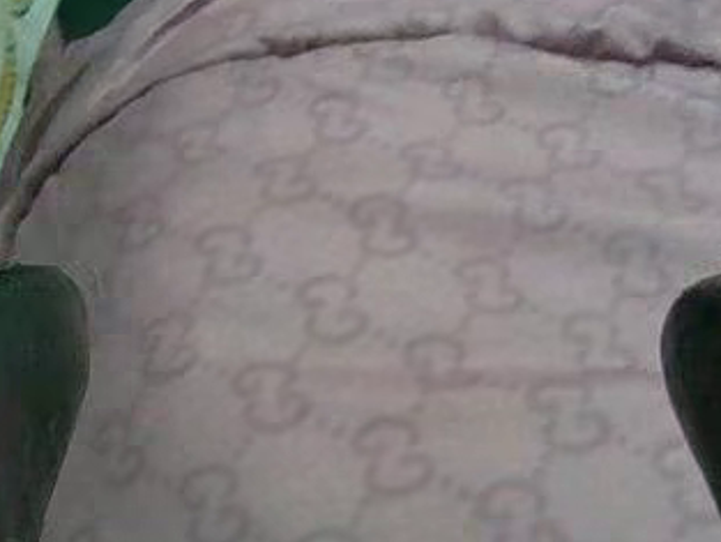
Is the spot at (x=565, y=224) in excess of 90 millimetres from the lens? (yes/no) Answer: yes
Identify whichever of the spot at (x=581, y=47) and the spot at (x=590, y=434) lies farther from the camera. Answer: the spot at (x=581, y=47)
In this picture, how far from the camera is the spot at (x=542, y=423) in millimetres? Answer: 170 millimetres
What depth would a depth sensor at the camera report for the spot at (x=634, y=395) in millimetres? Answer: 177 millimetres
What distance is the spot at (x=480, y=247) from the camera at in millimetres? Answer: 196 millimetres
